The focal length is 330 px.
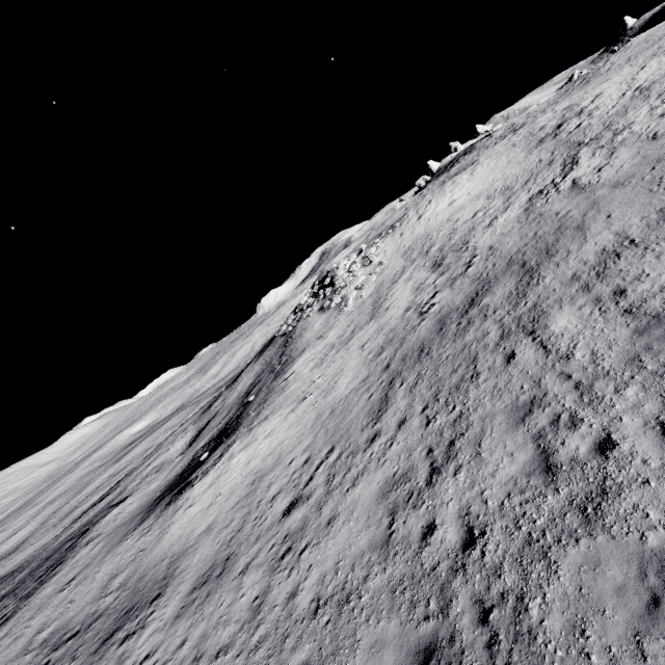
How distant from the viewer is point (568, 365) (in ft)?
29.2

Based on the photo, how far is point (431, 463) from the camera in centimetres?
928

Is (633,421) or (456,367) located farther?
(456,367)

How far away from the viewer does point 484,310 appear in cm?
1363

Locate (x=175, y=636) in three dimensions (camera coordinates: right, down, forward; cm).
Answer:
(-478, 923, 1010)

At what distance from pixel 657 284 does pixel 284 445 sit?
14800 millimetres

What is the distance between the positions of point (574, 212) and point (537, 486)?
1328 cm

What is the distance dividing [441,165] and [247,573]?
3414 inches

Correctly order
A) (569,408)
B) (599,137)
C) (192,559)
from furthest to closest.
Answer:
(599,137)
(192,559)
(569,408)

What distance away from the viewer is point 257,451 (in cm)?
1723

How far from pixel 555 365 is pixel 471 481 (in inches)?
160

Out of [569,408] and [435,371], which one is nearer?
[569,408]

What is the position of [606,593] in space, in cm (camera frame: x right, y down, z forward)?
(410, 391, 498)

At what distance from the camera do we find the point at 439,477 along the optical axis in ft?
28.7

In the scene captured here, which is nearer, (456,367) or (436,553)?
(436,553)

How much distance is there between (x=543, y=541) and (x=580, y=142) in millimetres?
23860

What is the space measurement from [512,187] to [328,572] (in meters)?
24.0

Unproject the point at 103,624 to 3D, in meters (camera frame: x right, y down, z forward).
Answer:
(-8.96, 11.44, 13.01)

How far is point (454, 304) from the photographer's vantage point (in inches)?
618

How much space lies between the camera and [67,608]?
1592cm

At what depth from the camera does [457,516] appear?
7.52 meters

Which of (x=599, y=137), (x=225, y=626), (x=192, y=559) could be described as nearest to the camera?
(x=225, y=626)

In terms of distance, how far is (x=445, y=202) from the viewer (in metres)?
28.2
